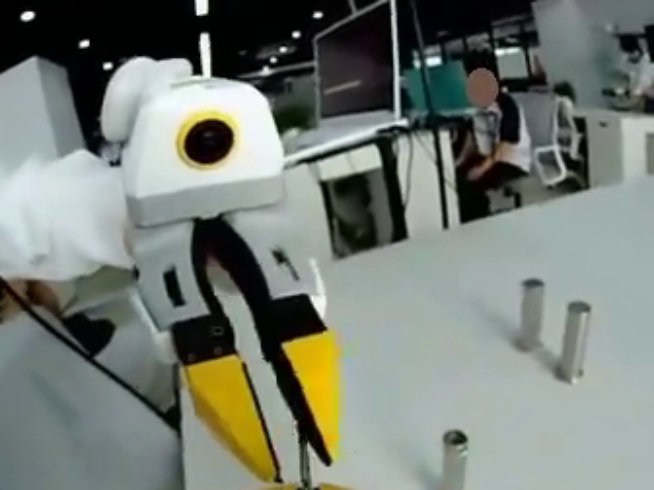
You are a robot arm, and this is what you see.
1. With the spot at (176, 485) as zero, what's the depth of the spot at (524, 100), in feet? Leave out the unit.
7.3
2. With the spot at (345, 222) as zero, what's the depth of the spot at (579, 32), in feet? Leave out the unit.
5.2
3. With the spot at (183, 102) as zero, what's the depth of the spot at (514, 374), in feet? Leave out the unit.
0.5
4. What's the depth of the spot at (579, 88) in this frame, in feet? Leave out the unit.
14.8
5. Measure the straight-line distance from the spot at (345, 222) to the spot at (524, 100). Measure in feet. Leave out the unit.
5.0
6. What is the Euclidean distance between the spot at (183, 102) and the spot at (579, 32), in feet? Leave out the unit.
20.1
